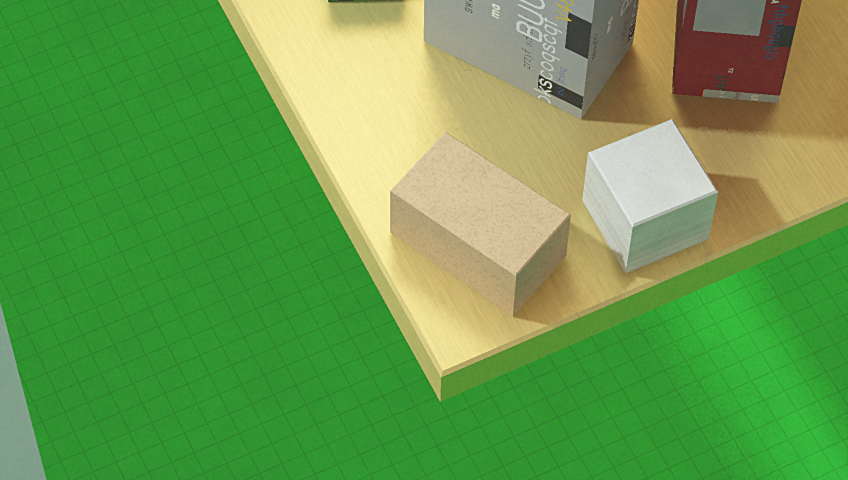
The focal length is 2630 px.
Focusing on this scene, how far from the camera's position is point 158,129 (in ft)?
7.596

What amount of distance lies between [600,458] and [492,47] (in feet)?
2.831

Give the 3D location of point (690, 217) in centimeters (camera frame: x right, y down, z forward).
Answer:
(13.1, -1.1, 128.8)

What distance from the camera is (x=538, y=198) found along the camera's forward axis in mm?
1282

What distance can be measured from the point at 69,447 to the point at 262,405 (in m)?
0.162

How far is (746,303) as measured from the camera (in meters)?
2.232

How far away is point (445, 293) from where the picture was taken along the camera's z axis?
1.301 metres

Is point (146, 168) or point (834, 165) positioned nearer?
point (834, 165)

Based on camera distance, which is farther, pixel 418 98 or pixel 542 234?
pixel 418 98

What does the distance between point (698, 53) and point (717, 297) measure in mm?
923

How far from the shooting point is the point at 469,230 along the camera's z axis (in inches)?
50.08

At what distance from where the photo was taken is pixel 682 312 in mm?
2227

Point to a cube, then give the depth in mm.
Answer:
[649, 195], 1276 mm

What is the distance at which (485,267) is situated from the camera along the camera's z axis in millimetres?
1275

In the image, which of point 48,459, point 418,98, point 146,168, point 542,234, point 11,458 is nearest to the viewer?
point 11,458

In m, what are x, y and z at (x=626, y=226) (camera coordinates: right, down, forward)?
(0.098, -0.007, 1.277)

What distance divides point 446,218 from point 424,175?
2.7 centimetres

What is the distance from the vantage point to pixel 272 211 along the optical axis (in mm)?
2274
